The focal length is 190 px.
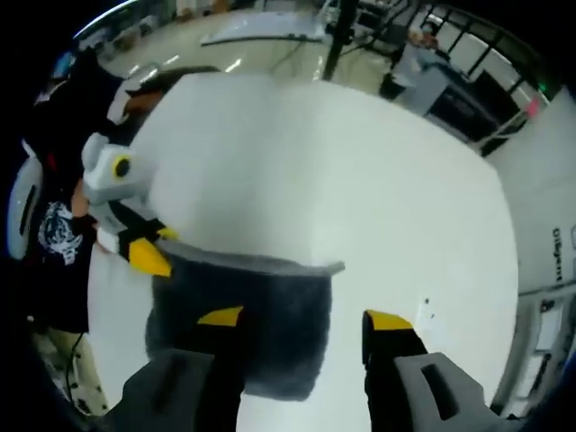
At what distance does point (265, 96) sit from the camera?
0.33 metres

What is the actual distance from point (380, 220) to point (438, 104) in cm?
208.0

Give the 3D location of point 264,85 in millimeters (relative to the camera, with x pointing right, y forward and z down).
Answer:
(-80, 341, -314)

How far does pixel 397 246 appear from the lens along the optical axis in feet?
0.89

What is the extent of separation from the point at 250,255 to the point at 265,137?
0.20 m

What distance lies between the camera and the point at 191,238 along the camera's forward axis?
0.23m

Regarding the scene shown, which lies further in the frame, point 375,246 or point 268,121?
point 268,121

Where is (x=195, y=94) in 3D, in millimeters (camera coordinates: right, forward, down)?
(-236, 310, -299)

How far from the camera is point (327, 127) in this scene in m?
0.32

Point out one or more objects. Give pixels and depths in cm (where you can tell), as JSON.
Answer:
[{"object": "white table", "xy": [378, 198], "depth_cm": 29.3}, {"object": "grey towel", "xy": [286, 326]}, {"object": "glossy floor", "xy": [180, 27]}]

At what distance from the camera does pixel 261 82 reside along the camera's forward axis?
0.34 meters

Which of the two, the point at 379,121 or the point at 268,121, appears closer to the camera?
the point at 268,121

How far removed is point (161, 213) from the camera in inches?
9.00

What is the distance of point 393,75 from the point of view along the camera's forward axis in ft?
4.86

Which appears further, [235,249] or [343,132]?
[343,132]

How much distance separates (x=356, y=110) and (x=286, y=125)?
0.18 metres

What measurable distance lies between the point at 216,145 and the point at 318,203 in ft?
0.63

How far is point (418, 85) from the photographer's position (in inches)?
53.20
